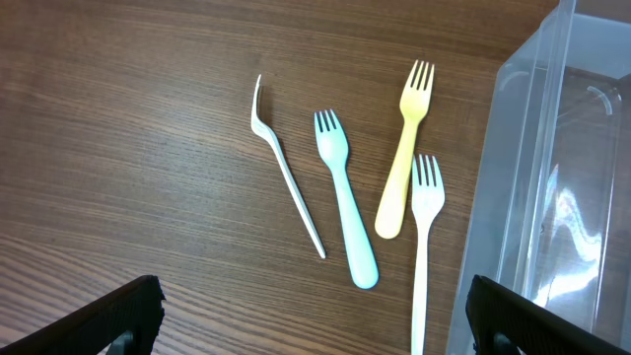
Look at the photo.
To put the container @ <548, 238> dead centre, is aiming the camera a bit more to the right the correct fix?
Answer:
Yes
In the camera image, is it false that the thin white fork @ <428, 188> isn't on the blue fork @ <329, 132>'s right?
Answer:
Yes
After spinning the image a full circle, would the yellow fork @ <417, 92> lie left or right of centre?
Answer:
Right
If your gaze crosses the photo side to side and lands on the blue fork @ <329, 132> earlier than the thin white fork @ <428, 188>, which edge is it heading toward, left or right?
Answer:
Right
